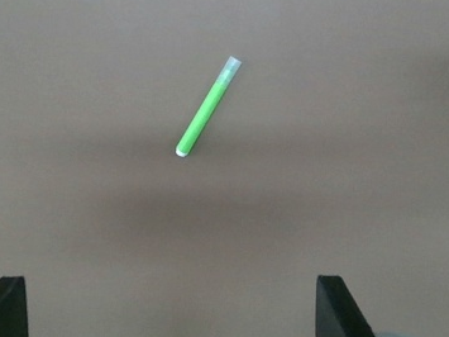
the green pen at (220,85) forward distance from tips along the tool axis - 0.413 metres.
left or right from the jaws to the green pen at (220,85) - Right.
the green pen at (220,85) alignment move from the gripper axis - Right by 0.029 metres, then up by 0.044 metres.
